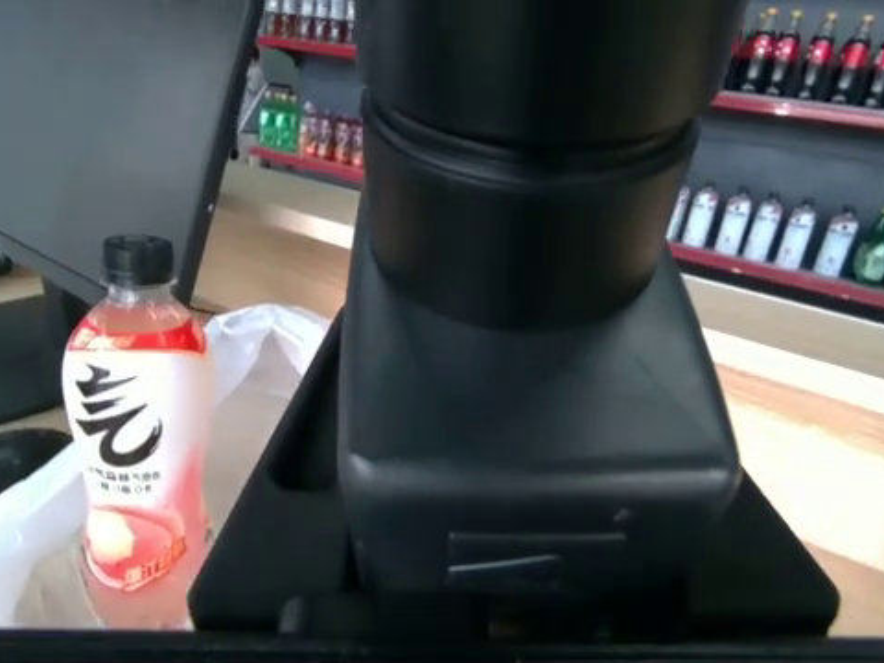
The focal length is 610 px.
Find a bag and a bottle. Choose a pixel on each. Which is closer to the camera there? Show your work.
Bag: at (0, 586), depth ~ 27.0 cm
Bottle: at (844, 223), depth ~ 146.3 cm
Comparison: 27.0 < 146.3
Closer to the camera: bag
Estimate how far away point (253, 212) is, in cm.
50.7
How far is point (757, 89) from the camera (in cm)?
147.0
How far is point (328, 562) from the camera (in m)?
0.072
